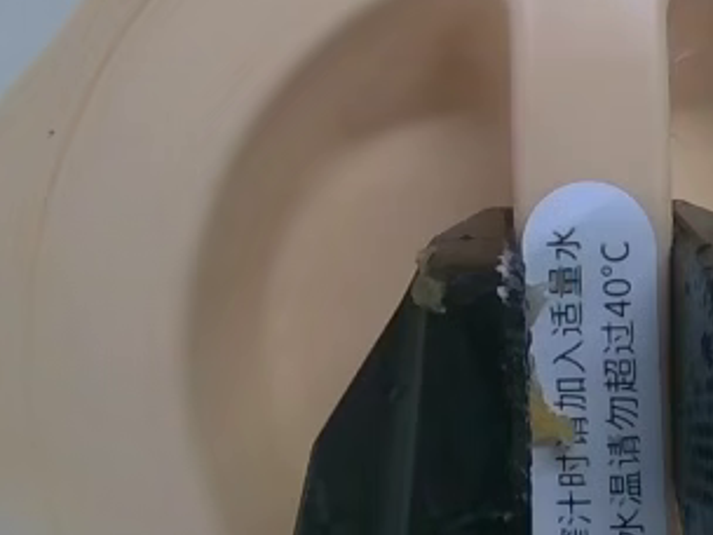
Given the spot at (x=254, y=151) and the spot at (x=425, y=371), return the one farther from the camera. The spot at (x=254, y=151).
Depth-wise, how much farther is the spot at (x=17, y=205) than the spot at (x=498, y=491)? 4.5 cm.
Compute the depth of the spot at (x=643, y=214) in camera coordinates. 9.1 cm.
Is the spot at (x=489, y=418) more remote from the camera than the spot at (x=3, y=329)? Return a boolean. False
